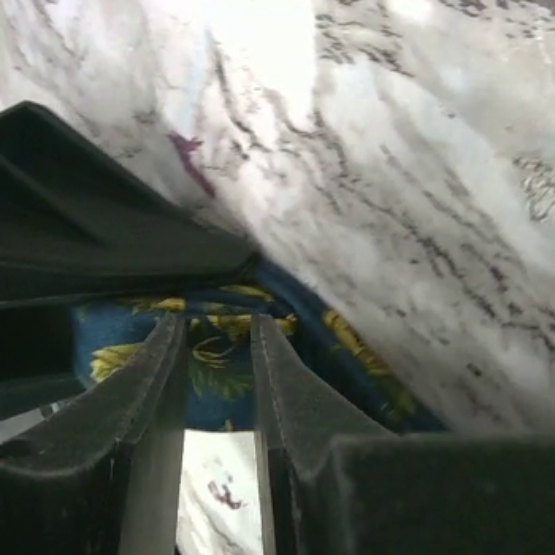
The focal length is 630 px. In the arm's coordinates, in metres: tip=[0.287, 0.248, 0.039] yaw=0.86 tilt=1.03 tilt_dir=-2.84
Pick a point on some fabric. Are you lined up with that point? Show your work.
Fabric: at (113, 325)
Going straight down, the gripper lands at: (287, 304)
Offset right in the picture ≈ -0.021 m
Offset up in the picture ≈ -0.003 m
Picture right, in the arm's axes = (cos(yaw), sin(yaw)) = (cos(0.86), sin(0.86)) = (0.652, 0.758)
Picture up, in the arm's axes = (-sin(yaw), cos(yaw)) = (-0.758, 0.652)
Move = offset right × picture right + offset up × picture up = -0.021 × (0.652, 0.758) + (-0.003) × (-0.758, 0.652) = (-0.011, -0.018) m
Goal = tip + move = (0.287, 0.248) + (-0.011, -0.018) = (0.276, 0.230) m
Length of the move = √((-0.011)² + (-0.018)²) = 0.021 m
Lined up (within 0.02 m)? 0.021 ≥ 0.02, so no
